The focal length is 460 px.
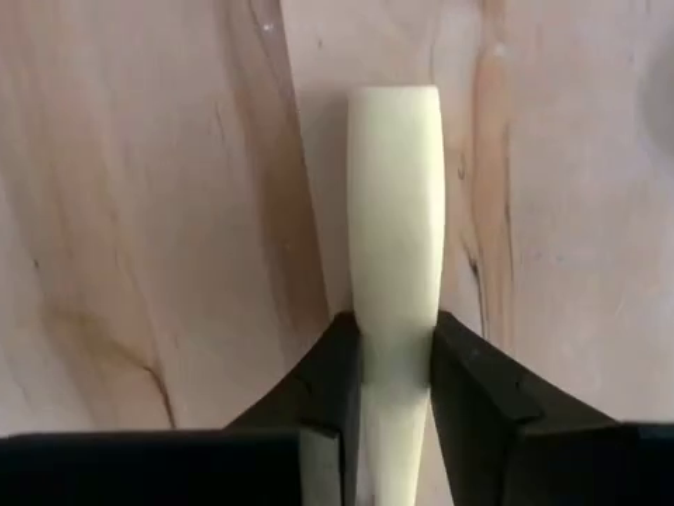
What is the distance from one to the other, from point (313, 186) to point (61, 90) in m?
0.055

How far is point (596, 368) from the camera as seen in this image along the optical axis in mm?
109

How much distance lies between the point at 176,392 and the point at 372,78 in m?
0.091

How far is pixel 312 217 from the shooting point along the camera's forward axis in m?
0.101

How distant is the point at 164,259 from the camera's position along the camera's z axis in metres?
0.107

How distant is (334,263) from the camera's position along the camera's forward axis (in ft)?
0.342

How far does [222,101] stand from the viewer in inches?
3.65

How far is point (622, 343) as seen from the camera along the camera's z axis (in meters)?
0.107

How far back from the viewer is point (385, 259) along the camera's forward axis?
0.298 feet

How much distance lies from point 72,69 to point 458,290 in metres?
0.093

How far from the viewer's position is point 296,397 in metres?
0.066

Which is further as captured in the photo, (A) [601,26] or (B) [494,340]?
(B) [494,340]

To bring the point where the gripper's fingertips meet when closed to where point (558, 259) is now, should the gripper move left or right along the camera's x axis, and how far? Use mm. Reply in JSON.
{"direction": "right", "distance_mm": 35}

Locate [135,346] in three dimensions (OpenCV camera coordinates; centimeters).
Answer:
(-5.1, 2.3, 11.6)

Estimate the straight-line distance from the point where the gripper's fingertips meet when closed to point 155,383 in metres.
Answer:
0.064

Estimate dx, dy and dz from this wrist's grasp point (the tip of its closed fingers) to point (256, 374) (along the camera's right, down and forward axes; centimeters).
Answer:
(-3.5, 1.2, 0.6)

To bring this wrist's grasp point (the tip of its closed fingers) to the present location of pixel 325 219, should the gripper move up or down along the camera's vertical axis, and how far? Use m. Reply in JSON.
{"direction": "up", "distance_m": 0.026}

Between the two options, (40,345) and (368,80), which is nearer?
(368,80)

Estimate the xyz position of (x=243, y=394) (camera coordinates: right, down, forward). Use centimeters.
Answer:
(-2.4, 3.6, 11.7)

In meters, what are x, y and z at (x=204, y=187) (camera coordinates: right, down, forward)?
(-0.029, -0.014, 0.099)

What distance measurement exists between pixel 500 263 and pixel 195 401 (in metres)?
0.084

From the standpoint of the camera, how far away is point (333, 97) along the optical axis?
0.296 ft

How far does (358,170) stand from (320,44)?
0.025m

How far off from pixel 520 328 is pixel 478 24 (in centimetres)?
6.7

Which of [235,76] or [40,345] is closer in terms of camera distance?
[235,76]
